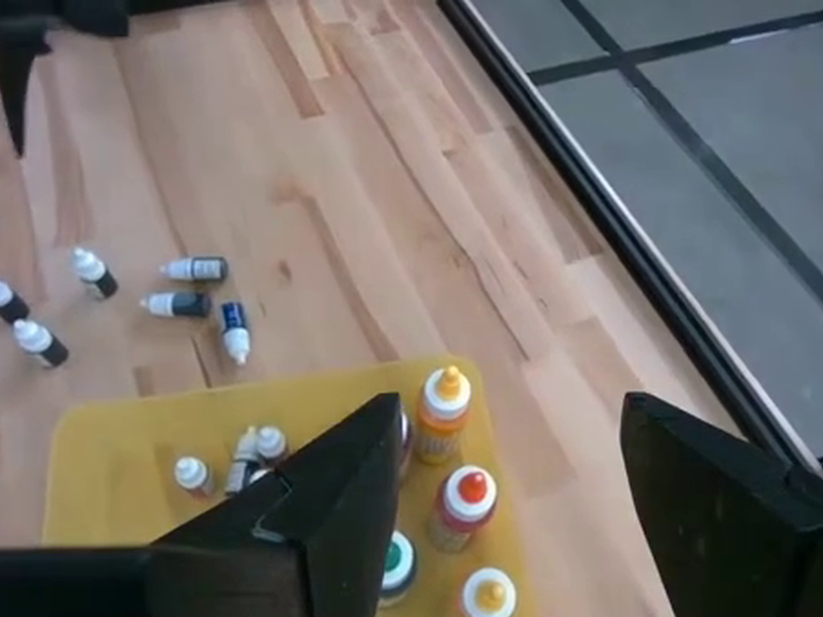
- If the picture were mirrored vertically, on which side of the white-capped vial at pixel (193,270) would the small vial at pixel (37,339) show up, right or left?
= left
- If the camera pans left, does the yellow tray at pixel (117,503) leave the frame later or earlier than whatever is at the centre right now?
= later
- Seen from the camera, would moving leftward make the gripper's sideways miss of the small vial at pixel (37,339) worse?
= no
